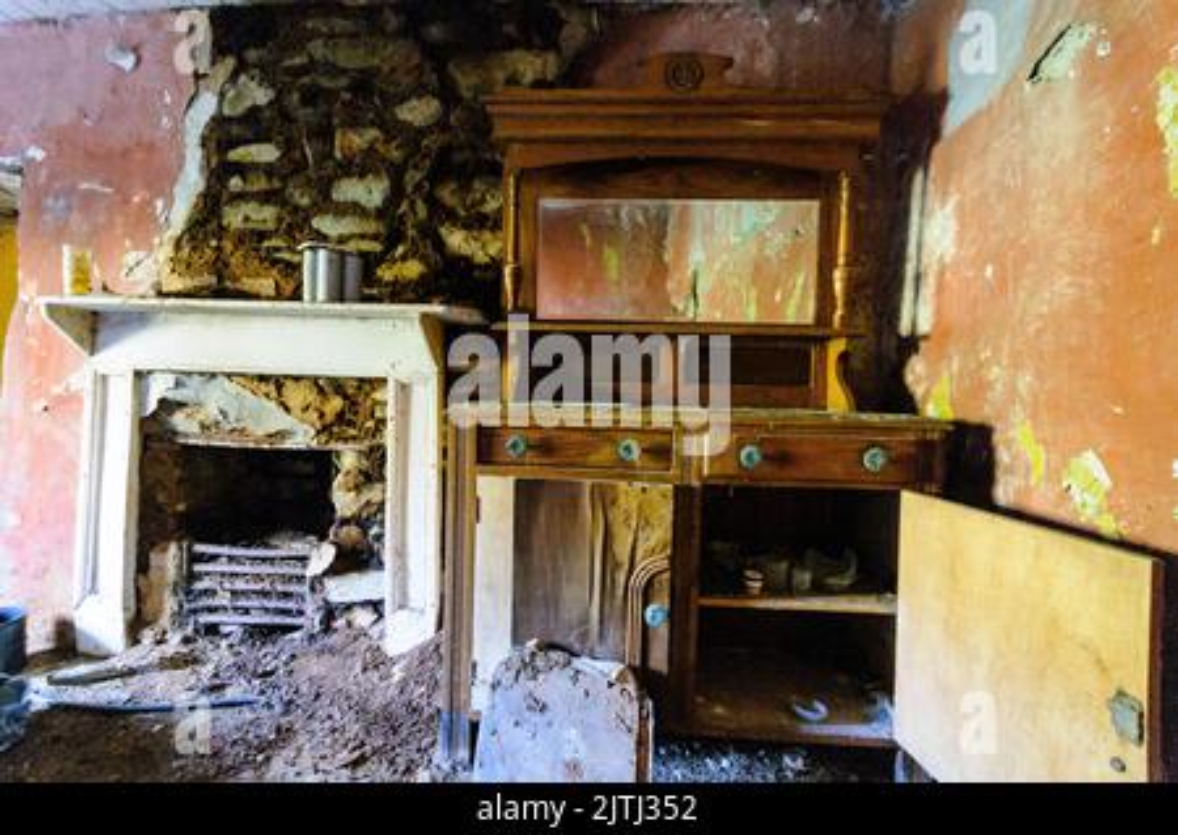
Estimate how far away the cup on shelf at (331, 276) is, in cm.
166.6
